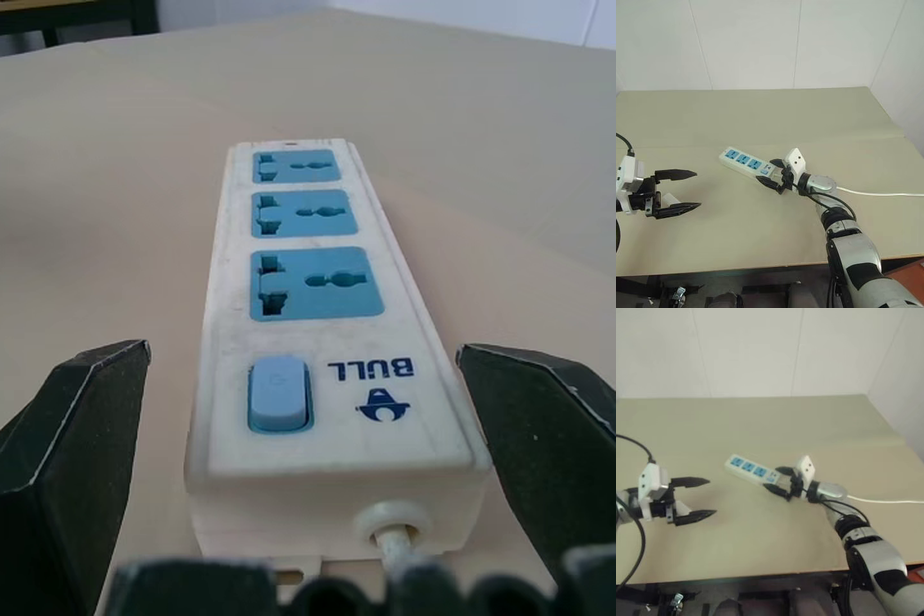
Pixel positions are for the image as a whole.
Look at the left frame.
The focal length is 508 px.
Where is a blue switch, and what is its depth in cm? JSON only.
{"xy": [280, 390], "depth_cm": 10.1}
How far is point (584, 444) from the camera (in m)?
0.066
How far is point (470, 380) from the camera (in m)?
0.096
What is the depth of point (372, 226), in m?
0.165
